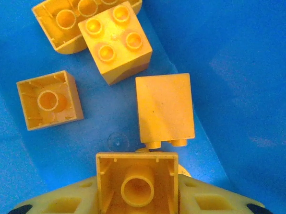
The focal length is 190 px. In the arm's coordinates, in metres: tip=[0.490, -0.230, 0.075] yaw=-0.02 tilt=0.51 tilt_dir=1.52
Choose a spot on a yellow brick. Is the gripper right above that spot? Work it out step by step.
Yellow brick: at (137, 189)
Going straight down, the gripper lands at: (137, 185)
Error right in the image: about 0.000 m
Error up in the image: about 0.002 m
Image right, in the arm's axes = (cos(yaw), sin(yaw)) = (cos(-0.02), sin(-0.02)) = (1.000, -0.020)
Image up, in the arm's axes = (-sin(yaw), cos(yaw)) = (0.020, 1.000)
Move = error right * image right + error up * image up = 0.000 * (1.000, -0.020) + 0.002 * (0.020, 1.000) = (0.000, 0.002) m
Target = tip + move = (0.490, -0.230) + (0.000, 0.002) = (0.490, -0.228) m
Length of the move = sqrt(0.000^2 + 0.002^2) = 0.002 m
Lined up (within 0.02 m)? 0.002 < 0.02, so yes
